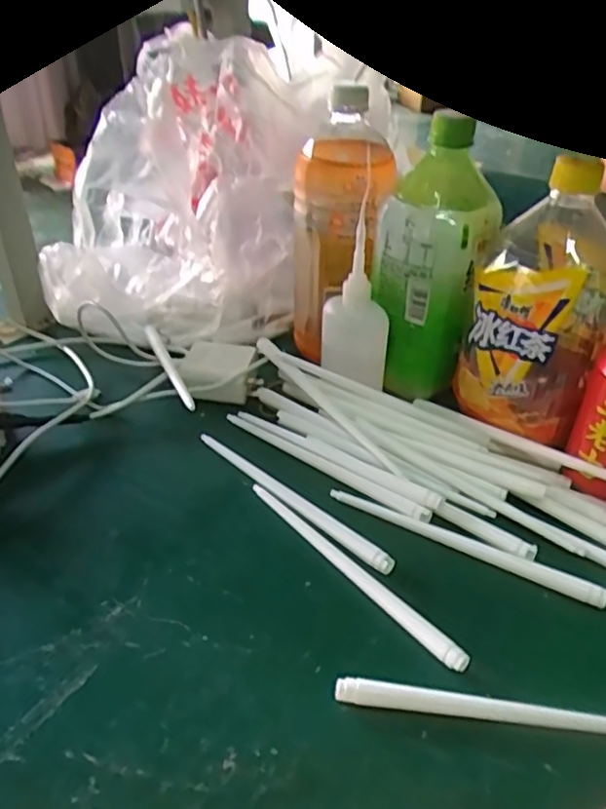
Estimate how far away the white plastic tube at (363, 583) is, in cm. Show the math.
Edges: (253, 485), (465, 668)
Real span ≈ 17.1 cm
Span in pixels = √((465 − 253)² + (668 − 485)²) = 280 px
Focal length ≈ 640 px
Distance from the camera = focal length × real span / span in pixels = 640 × 17.1 / 280 = 39.1 cm
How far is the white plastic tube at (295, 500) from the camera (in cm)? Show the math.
Edges: (200, 437), (393, 570)
Real span ≈ 16.2 cm
Span in pixels = √((393 − 200)² + (570 − 437)²) = 234 px
Distance from the camera = focal length × real span / span in pixels = 640 × 16.2 / 234 = 44.3 cm
